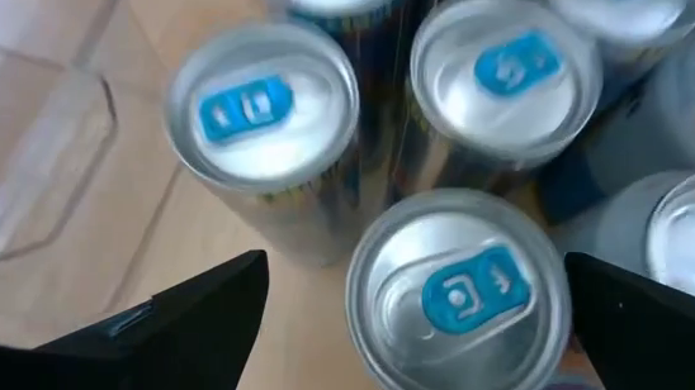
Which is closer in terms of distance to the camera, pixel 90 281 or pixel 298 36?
pixel 298 36

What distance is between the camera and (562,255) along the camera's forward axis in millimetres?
142

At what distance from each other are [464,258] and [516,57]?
2.34 inches

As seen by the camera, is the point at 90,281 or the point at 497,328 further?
the point at 90,281

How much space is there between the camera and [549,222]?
230 mm

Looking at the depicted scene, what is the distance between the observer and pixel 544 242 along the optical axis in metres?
0.10

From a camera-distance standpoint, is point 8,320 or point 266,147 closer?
point 266,147

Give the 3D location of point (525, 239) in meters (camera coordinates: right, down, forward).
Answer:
(0.044, 0.011, 0.099)

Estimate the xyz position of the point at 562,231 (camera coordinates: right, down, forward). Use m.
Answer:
(0.084, 0.014, 0.156)

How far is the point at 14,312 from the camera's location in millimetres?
227

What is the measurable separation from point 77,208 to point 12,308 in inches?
2.42

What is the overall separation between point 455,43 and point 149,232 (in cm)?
19.9

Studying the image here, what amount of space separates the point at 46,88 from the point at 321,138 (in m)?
0.25

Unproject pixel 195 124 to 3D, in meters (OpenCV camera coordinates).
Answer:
(-0.041, -0.019, 0.112)

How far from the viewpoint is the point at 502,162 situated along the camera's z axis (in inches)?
4.28

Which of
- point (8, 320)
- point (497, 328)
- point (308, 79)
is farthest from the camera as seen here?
point (8, 320)

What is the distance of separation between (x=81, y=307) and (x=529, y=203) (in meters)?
0.26

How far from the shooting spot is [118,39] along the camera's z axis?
0.28 meters

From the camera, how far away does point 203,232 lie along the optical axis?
238 mm

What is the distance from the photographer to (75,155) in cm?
25.4

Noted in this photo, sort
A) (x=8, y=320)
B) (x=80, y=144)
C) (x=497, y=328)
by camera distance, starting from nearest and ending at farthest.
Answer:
(x=497, y=328) < (x=8, y=320) < (x=80, y=144)

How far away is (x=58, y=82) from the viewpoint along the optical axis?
10.64 inches

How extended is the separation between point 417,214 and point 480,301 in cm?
2.6
